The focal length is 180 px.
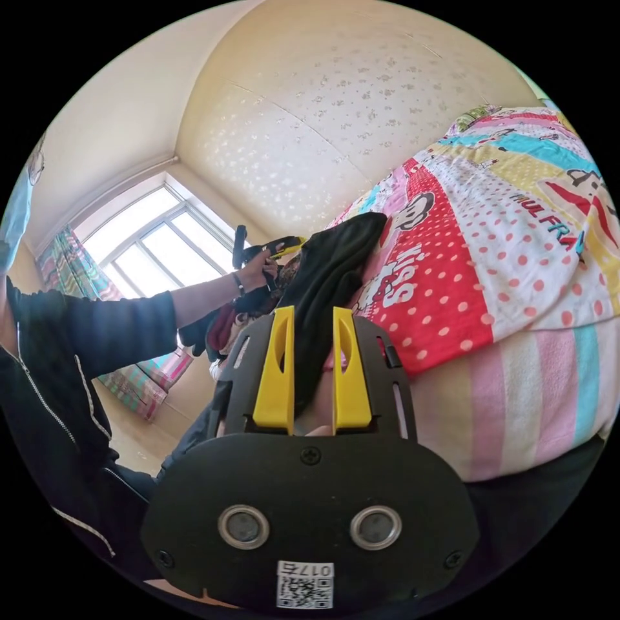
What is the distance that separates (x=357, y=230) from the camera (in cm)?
42.1

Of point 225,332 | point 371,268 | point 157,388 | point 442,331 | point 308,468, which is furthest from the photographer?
point 157,388

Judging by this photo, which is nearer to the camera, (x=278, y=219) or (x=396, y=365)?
(x=396, y=365)

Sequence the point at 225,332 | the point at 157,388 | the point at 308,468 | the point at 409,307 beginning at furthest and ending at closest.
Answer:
the point at 157,388, the point at 225,332, the point at 409,307, the point at 308,468

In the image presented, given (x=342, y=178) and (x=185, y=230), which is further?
(x=185, y=230)

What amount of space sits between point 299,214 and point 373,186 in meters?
0.811

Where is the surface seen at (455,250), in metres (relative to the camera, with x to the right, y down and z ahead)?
(0.137, -0.063, 0.131)

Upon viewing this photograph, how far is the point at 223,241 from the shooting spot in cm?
196.4

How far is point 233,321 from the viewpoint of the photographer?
29.35 inches

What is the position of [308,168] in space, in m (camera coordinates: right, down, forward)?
(-0.015, -1.325, 1.303)

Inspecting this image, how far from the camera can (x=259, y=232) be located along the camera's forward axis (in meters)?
2.046

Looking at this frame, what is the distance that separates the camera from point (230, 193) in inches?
70.19

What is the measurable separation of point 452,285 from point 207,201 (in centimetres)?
251.8

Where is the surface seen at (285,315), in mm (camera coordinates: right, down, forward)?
(-15, -1, 107)

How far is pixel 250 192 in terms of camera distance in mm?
1701

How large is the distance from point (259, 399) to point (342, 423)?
33mm

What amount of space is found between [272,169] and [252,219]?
72.5 cm

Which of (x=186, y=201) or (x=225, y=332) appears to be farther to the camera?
(x=186, y=201)

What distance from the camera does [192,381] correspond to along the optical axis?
4.069 feet

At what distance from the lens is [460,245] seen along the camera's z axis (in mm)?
129

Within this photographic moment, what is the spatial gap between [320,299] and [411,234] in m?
0.186

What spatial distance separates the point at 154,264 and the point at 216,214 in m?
0.907

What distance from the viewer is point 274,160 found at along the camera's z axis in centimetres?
132.9
